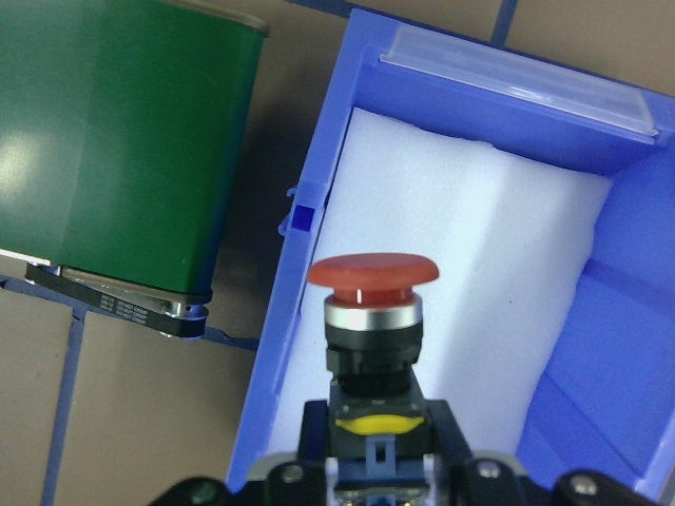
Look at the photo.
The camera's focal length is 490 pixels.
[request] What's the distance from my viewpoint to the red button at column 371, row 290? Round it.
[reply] 14cm
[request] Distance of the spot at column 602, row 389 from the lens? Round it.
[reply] 29cm
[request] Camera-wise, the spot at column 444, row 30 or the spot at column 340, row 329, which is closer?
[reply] the spot at column 340, row 329
